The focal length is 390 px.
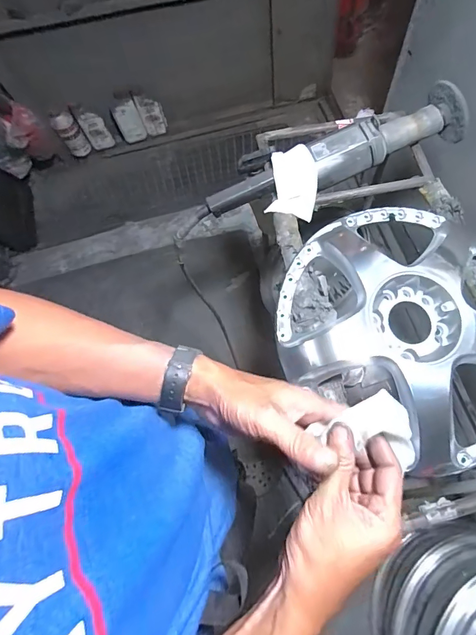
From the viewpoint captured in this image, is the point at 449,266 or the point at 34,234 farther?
the point at 34,234

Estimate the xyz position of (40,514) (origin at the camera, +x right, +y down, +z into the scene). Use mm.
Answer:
(-100, 99, 247)

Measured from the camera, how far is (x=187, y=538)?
0.380 metres

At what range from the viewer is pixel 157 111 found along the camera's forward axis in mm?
1431

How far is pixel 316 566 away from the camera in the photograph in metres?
0.307

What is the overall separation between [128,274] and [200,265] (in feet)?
0.808

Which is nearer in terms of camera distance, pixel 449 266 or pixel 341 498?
pixel 341 498

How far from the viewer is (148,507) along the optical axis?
33.8 cm

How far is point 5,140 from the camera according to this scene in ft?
4.119

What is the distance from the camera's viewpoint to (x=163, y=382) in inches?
14.83

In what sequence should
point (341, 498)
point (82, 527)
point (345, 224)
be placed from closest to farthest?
point (82, 527), point (341, 498), point (345, 224)

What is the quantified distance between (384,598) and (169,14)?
5.911ft

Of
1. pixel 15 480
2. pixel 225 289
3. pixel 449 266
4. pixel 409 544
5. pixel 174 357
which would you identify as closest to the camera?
pixel 15 480

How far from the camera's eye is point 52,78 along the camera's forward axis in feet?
4.415

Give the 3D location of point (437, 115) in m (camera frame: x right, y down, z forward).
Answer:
(0.384, -0.391, 0.636)

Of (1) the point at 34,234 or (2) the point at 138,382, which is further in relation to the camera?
(1) the point at 34,234

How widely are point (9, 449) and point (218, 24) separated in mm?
1463

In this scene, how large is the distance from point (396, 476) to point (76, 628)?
0.752 ft

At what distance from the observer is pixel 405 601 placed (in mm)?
942

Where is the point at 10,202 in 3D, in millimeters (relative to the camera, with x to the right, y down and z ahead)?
(-743, -412, 1391)

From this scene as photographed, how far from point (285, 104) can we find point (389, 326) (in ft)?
4.287

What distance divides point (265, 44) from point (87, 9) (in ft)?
1.957

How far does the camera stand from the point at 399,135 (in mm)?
656
